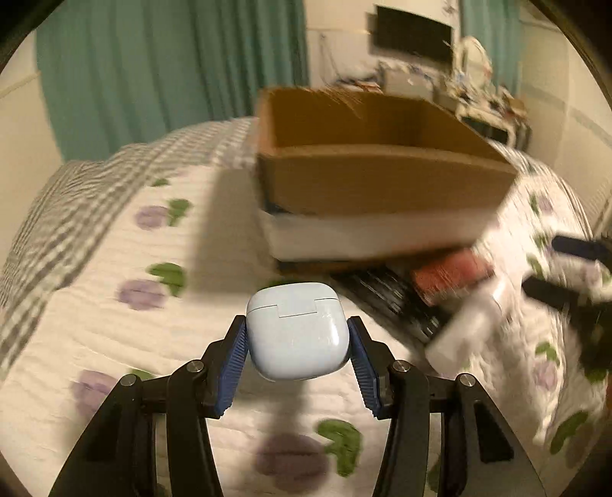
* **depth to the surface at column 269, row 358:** 94 millimetres
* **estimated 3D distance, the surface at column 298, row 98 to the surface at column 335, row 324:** 262 millimetres
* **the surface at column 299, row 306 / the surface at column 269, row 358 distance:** 29 millimetres
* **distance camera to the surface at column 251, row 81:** 1581 millimetres
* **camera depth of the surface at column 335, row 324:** 104 millimetres
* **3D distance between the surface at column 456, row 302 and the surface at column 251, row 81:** 2217 millimetres
